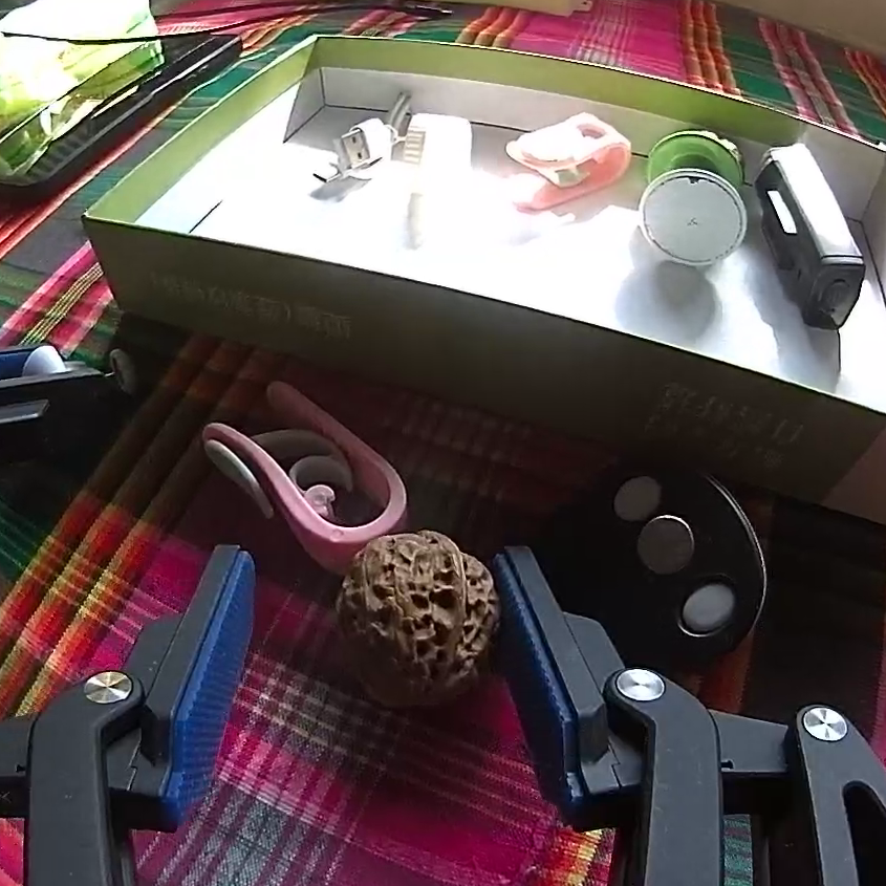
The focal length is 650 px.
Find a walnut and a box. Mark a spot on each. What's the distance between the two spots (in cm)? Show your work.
Walnut: at (413, 607), depth ≈ 10.1 cm
Box: at (554, 319), depth ≈ 12.3 cm
Difference in the image plane ≈ 5.8 cm
Depth difference = 12.3 − 10.1 = 2.2 cm
Total distance = √(difference in the image plane² + depth difference²) = √(5.8² + 2.2²) = 6.2 cm
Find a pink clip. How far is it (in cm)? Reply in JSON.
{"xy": [326, 447], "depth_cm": 13.6}
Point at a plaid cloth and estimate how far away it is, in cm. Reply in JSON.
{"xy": [372, 882], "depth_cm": 9.1}
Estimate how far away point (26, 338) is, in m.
0.191
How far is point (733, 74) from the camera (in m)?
0.293
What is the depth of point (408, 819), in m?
0.099
